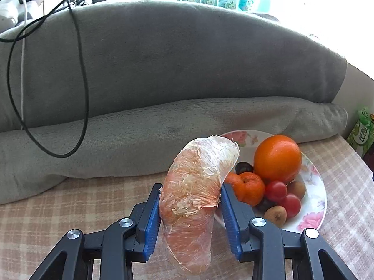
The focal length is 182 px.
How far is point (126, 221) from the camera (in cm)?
7.8
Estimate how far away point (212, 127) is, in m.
0.235
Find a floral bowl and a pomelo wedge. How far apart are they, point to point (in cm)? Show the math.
Floral bowl: at (316, 211), depth ≈ 17.3 cm
Pomelo wedge: at (196, 196), depth ≈ 9.9 cm
Gap across the image ≈ 16.1 cm
Depth gap = 17.3 - 9.9 = 7.4 cm
Straight-line distance = √(gap across the image² + depth gap²) = √(16.1² + 7.4²) = 17.7 cm
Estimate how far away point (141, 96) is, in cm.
20.9
